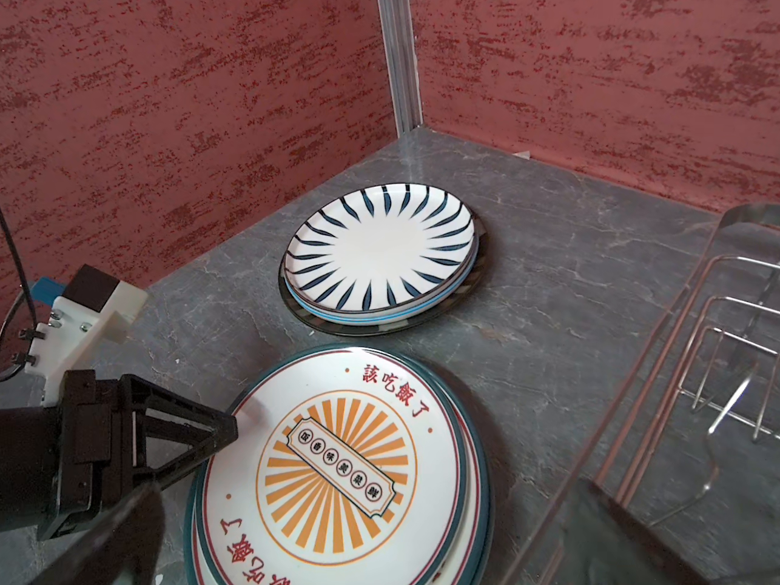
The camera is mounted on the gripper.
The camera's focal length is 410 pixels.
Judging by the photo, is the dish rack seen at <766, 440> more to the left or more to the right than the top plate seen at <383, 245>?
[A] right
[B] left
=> A
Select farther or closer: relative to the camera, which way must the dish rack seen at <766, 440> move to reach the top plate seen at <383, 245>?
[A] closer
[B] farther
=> B
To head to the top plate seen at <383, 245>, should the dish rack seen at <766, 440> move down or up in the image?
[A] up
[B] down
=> A
